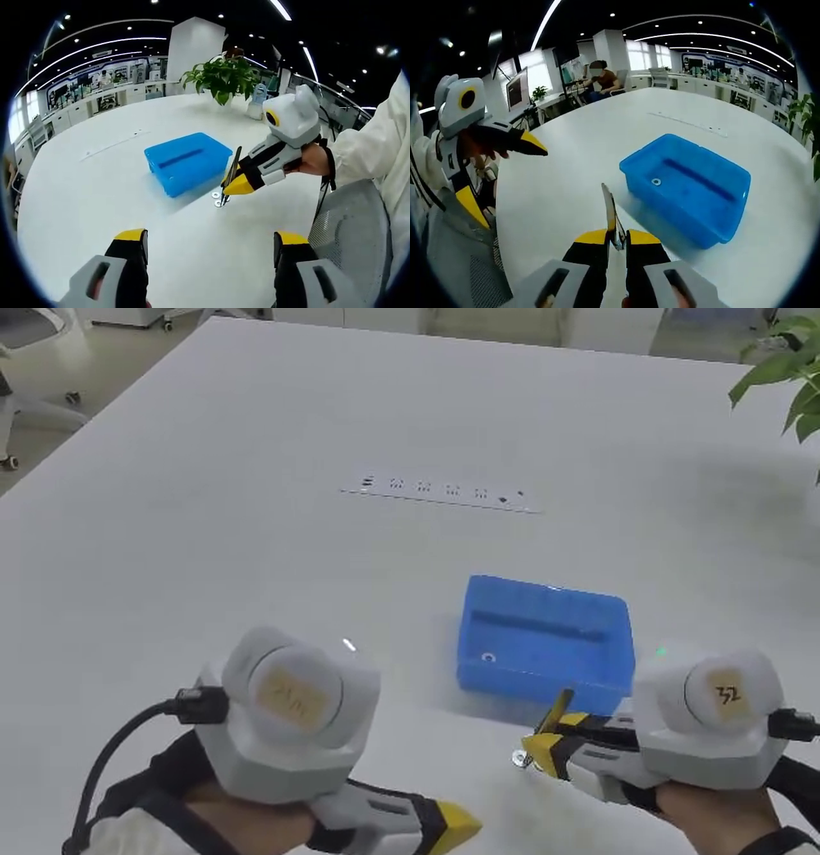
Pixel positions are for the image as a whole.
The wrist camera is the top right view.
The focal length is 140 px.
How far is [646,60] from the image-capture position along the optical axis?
3948 millimetres

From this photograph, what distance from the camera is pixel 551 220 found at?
18.4 cm

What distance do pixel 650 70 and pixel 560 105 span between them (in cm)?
192.9

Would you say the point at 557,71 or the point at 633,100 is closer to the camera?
the point at 633,100

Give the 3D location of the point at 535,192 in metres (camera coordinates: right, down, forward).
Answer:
(-0.166, 0.060, 0.238)

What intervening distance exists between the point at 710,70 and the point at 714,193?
5454 millimetres

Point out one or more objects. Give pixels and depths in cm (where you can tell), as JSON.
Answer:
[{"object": "tweezers", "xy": [610, 216]}, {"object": "person", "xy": [600, 77]}, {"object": "container", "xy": [692, 186], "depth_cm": 19.1}]

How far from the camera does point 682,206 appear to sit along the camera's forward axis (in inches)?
4.74

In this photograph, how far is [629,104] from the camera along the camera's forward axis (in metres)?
0.604

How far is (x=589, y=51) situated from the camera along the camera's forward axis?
3243 millimetres

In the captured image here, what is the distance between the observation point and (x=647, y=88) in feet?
3.015

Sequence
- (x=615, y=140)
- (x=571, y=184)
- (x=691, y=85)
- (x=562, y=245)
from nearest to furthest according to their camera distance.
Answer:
(x=562, y=245)
(x=571, y=184)
(x=615, y=140)
(x=691, y=85)

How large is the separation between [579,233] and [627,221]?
0.229ft

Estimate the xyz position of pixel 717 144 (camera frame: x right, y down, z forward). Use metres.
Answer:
(0.251, -0.045, 0.270)

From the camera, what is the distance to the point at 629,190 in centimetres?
21.1

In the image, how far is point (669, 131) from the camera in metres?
0.343

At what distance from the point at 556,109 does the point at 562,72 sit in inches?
45.57

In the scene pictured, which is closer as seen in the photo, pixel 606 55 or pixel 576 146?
pixel 576 146
